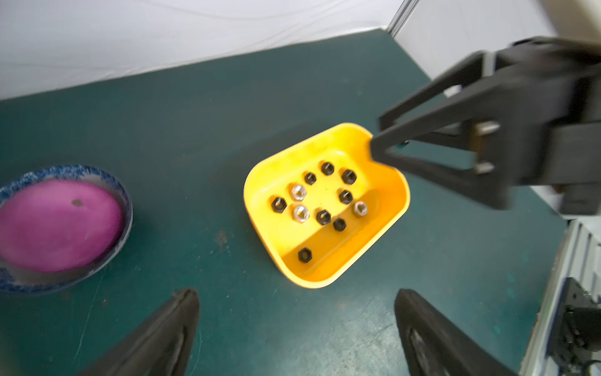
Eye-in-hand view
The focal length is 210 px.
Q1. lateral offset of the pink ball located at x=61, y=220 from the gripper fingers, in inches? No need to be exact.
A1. 8in to the left

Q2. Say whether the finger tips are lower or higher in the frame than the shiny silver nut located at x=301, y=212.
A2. Lower

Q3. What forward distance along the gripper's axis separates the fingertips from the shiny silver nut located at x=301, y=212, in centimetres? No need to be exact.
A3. 21cm

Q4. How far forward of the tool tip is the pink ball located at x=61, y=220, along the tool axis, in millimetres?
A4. 85mm

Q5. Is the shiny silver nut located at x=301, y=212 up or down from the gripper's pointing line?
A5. Down

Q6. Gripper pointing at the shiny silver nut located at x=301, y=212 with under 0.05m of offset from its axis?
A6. No

